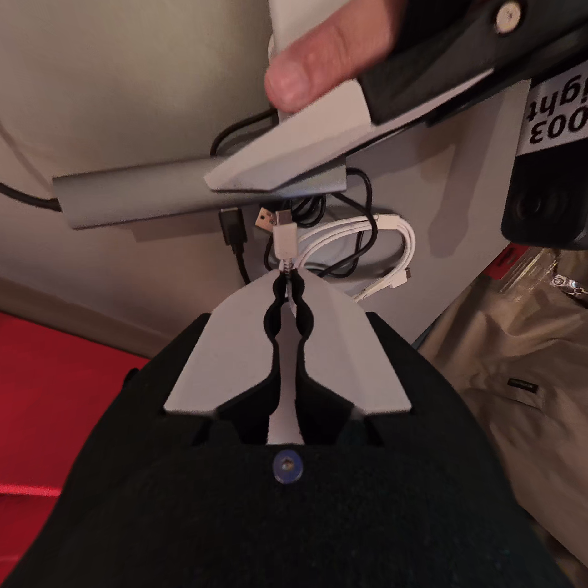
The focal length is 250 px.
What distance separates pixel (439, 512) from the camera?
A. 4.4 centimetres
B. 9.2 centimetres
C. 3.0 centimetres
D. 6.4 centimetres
A. 4.4 centimetres
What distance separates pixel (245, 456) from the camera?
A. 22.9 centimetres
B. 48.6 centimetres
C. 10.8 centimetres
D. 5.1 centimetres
D. 5.1 centimetres
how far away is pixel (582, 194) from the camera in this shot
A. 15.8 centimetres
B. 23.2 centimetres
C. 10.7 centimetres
C. 10.7 centimetres
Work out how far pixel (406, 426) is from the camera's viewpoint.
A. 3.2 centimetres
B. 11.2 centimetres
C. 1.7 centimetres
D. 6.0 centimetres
D. 6.0 centimetres
